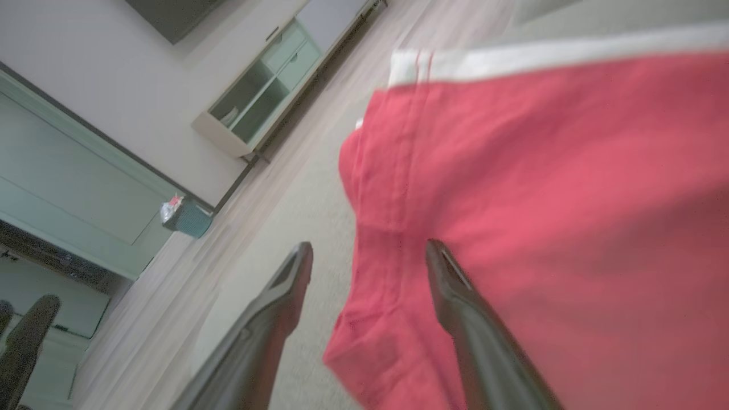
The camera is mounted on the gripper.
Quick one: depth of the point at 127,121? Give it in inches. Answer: Approx. 66.5 inches.
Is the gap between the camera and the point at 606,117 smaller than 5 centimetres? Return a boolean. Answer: False
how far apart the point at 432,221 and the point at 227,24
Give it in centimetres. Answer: Approx. 258.6 centimetres.
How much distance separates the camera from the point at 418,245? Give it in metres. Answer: Approx. 0.101 metres.
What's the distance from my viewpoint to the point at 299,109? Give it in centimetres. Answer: Approx. 238.5 centimetres.
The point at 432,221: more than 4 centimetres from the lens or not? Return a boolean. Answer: True
